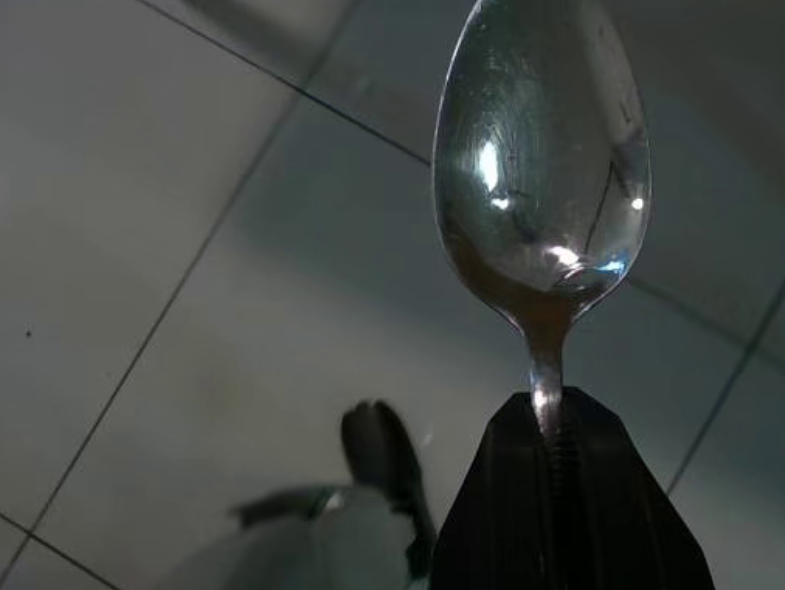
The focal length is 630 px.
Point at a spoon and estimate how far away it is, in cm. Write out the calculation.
Location: (540, 145)
Edge pixels: (435, 209), (649, 209)
Apparent size = 649 - 435 = 214 px
Physical size ~ 4.1 cm
Depth = focal length * physical size / apparent size = 630 * 4.1 / 214 = 12.1 cm
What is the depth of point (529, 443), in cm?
8.4
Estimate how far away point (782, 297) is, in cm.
67.9
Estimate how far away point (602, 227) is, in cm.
11.7
